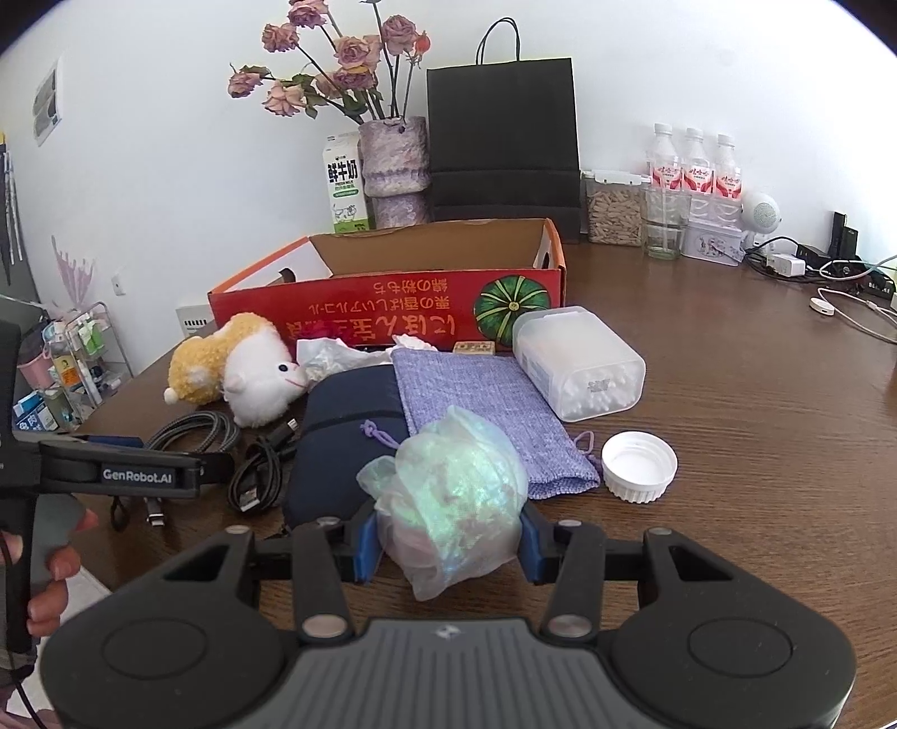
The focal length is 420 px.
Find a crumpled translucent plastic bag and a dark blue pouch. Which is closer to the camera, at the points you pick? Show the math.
Crumpled translucent plastic bag: at (449, 488), depth ≈ 11.6 cm
Dark blue pouch: at (342, 427), depth ≈ 22.3 cm
Compare the depths: 11.6 < 22.3
Closer: crumpled translucent plastic bag
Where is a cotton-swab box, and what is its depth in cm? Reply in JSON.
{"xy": [578, 365], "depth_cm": 23.8}
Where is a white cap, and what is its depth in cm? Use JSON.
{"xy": [639, 466], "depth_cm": 19.9}
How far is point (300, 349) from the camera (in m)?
0.270
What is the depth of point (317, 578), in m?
0.069
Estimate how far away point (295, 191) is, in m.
0.845
